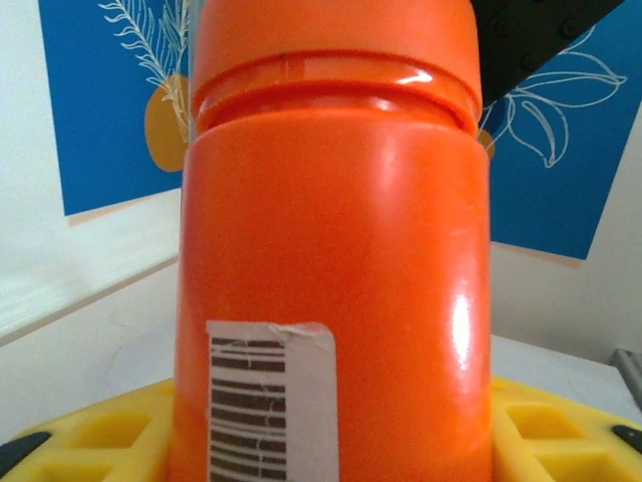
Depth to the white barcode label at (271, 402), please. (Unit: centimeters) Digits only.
5.0
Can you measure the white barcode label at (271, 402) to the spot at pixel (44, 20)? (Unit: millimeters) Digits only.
566
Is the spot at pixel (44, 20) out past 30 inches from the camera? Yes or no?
No.
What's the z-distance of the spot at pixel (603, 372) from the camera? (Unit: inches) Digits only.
20.7
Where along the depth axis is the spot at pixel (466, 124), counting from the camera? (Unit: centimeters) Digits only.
6.4
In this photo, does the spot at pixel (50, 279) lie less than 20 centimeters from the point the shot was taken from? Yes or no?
No.
